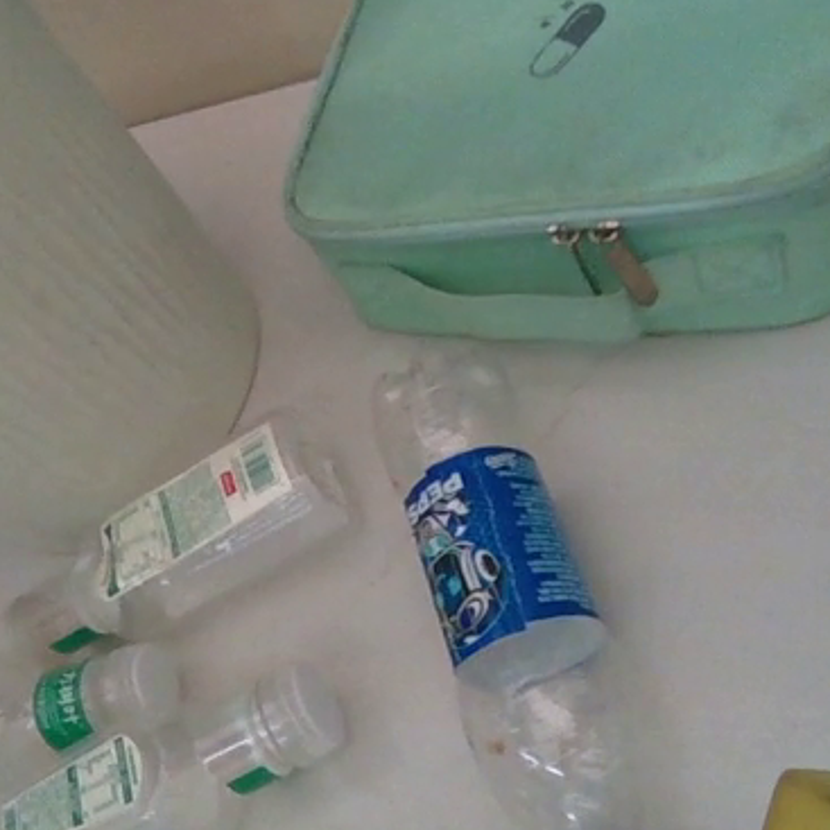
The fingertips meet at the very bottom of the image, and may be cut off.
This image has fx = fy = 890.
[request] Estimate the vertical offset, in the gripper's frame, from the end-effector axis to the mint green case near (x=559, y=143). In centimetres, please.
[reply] Up: 3.8cm.
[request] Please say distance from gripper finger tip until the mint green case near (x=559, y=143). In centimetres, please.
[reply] 33.2cm.
